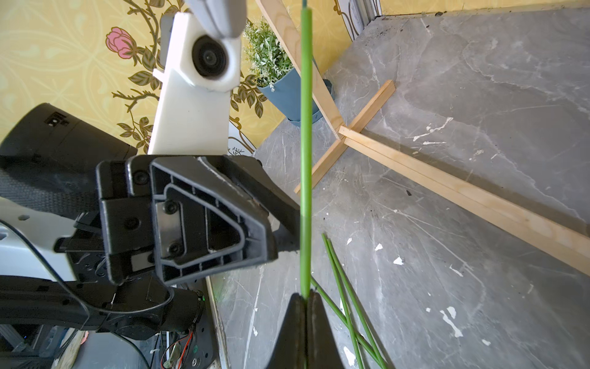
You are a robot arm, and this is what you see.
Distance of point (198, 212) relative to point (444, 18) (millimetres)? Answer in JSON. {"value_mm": 580}
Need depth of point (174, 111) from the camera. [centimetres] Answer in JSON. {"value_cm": 12.5}
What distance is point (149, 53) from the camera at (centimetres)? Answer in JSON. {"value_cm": 43.2}
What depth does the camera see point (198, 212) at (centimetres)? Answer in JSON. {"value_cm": 11.4}
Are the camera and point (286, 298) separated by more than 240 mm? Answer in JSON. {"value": true}
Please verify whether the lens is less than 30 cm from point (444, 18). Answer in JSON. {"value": false}
